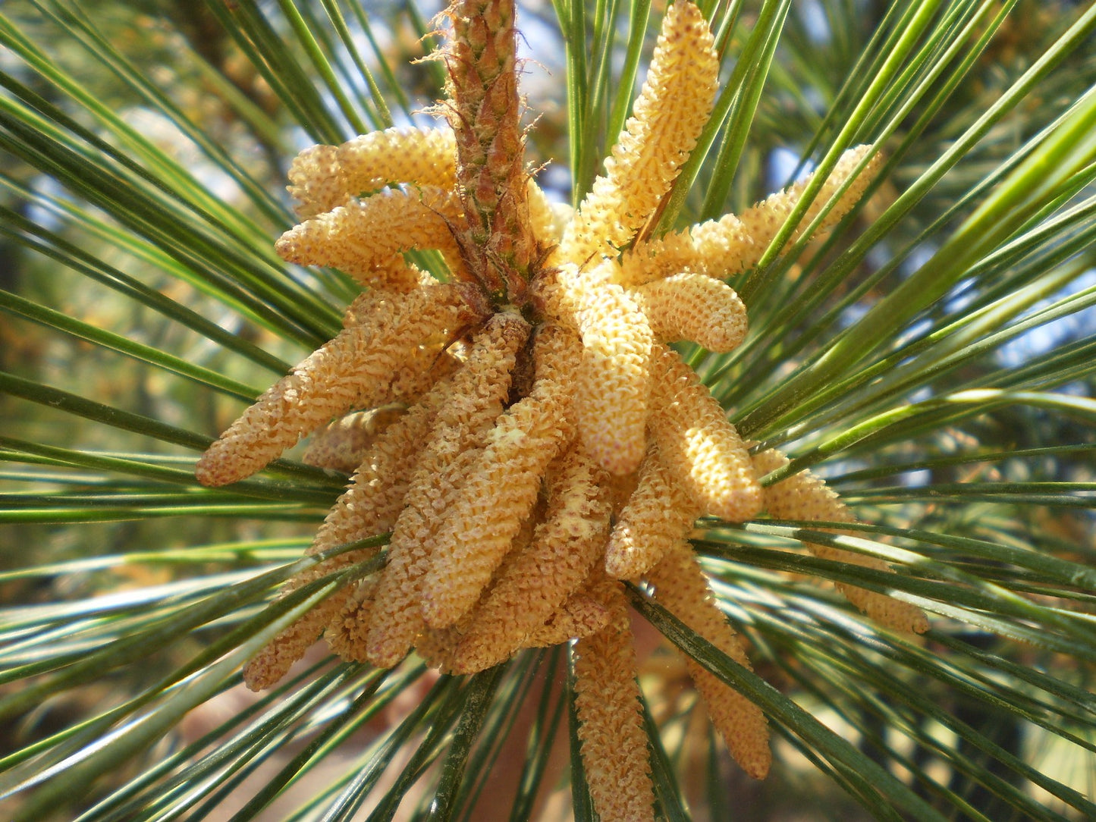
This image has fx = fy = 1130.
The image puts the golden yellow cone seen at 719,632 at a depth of 4.5 inches.
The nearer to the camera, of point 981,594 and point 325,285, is point 981,594.
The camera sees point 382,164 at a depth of 4.3 inches.
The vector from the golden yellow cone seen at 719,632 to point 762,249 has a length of 1.5 inches.
